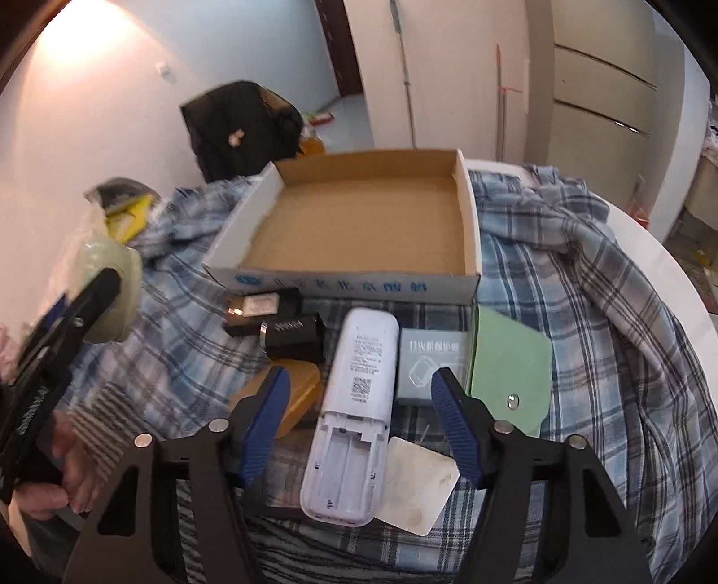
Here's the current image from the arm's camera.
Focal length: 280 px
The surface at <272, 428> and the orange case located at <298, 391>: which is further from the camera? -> orange case located at <298, 391>
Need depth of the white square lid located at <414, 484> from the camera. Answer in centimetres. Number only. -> 12.1
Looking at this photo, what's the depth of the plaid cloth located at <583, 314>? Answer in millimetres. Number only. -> 170
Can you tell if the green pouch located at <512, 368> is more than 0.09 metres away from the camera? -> yes
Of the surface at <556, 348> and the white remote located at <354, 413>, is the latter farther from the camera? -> no
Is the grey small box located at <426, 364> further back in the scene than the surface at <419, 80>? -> no
